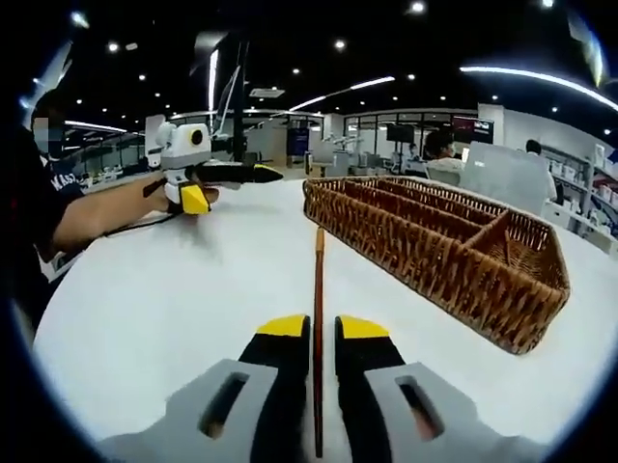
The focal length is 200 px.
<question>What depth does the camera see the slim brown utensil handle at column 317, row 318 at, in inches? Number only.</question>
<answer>5.0</answer>
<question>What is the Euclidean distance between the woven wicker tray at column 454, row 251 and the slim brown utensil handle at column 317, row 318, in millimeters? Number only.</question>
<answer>105</answer>
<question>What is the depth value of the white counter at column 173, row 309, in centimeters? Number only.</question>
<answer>12.1</answer>
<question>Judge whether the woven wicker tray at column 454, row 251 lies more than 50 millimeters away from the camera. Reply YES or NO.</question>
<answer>YES.</answer>
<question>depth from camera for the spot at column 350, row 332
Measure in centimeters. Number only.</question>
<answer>9.0</answer>
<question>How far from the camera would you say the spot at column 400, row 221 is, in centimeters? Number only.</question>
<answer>16.0</answer>
